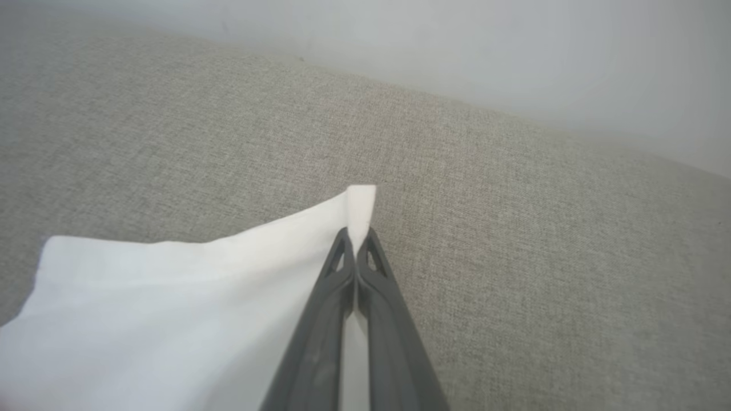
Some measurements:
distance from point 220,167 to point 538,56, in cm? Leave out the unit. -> 30.6
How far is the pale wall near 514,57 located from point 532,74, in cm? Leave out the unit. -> 2.7
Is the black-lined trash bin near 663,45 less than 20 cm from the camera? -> black-lined trash bin not found
